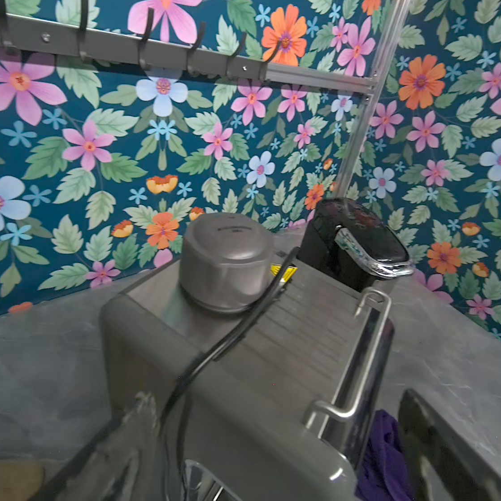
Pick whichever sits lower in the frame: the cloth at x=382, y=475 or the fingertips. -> The cloth at x=382, y=475 is lower in the frame.
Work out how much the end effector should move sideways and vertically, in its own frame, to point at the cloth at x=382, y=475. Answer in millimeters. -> Shift 124 millimeters to the right and 331 millimeters down.
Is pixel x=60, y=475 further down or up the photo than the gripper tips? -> Pixel x=60, y=475 is further down in the photo.
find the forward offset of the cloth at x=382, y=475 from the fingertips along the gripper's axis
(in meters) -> Around 0.143 meters to go.
